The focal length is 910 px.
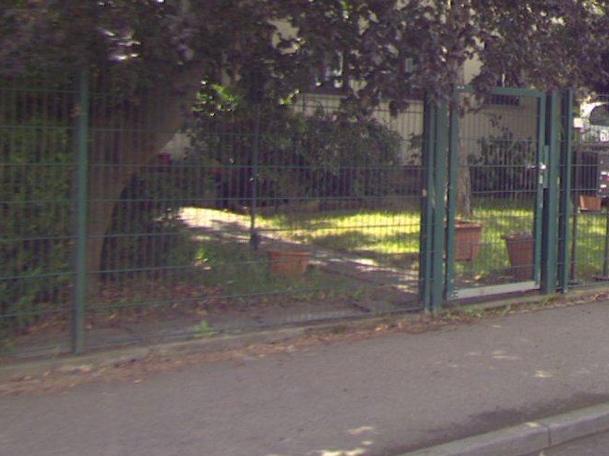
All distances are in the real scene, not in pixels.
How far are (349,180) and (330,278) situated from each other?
22.8ft

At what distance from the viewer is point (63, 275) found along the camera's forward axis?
6377 millimetres

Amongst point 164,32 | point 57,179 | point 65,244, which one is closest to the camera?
point 164,32

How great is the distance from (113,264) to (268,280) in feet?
4.57

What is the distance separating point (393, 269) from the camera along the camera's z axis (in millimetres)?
8574

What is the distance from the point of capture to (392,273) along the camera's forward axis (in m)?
8.29

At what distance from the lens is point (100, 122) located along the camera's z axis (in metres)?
6.68

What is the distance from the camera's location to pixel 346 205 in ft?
45.1

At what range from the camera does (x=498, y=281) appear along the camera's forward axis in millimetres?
7951

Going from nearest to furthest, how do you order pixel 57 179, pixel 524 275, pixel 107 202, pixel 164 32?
pixel 164 32
pixel 57 179
pixel 107 202
pixel 524 275

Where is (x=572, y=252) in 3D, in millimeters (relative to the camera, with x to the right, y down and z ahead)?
(2729, 264, 9006)

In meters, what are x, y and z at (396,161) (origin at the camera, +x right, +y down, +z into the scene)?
(1.50, -1.02, 14.64)

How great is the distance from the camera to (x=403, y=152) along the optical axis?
17634 mm

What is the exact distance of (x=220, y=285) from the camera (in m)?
7.00

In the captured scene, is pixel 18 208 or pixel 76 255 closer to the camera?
pixel 18 208

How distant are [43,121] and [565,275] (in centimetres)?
414

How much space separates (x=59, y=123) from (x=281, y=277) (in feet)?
6.36

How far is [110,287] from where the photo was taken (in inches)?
279

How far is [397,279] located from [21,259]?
3.00m

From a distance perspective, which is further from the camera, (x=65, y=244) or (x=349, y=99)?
(x=349, y=99)

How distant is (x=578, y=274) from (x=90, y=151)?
13.8ft

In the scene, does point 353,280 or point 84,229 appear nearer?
point 84,229

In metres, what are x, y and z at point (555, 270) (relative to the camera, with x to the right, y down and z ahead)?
(2.09, 0.36, 7.40)
